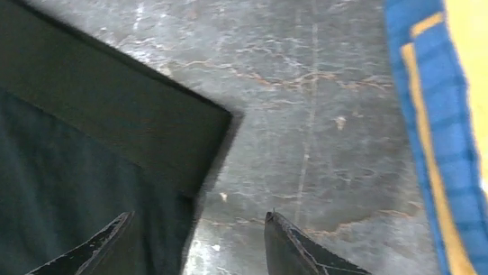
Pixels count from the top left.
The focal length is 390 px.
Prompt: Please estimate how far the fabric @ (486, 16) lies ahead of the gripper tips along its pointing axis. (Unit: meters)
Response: Around 0.027 m to go.

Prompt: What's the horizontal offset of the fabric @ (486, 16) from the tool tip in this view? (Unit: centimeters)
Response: Should be 8.4 cm to the right.

